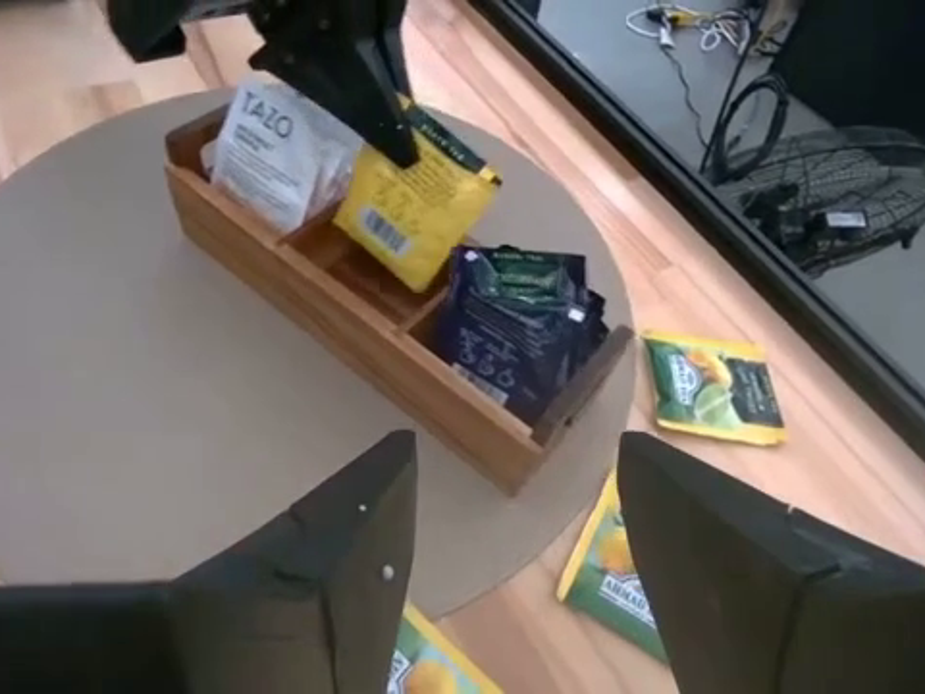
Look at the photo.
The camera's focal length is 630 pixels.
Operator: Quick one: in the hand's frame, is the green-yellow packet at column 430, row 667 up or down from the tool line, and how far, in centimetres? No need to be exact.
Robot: It's 15cm down.
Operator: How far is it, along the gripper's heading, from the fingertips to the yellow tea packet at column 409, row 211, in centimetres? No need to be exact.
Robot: About 21cm, forward only.
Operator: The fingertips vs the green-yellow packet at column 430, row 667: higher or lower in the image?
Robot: The fingertips are higher in the image.
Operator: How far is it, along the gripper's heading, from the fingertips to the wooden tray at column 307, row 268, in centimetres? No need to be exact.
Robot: About 20cm, forward only.
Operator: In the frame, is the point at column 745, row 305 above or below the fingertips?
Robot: In the frame, the point at column 745, row 305 is above the fingertips.
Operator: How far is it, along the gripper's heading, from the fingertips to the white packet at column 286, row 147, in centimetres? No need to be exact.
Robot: About 23cm, forward only.
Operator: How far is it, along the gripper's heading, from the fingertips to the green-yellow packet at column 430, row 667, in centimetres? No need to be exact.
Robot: About 9cm, forward only.
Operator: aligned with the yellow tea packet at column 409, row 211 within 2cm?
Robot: no
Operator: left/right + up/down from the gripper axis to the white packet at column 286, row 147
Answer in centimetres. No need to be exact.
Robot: You'd move 10cm left and 4cm up.
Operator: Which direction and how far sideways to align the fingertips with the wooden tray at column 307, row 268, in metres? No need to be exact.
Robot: My estimate is 0.09m left.
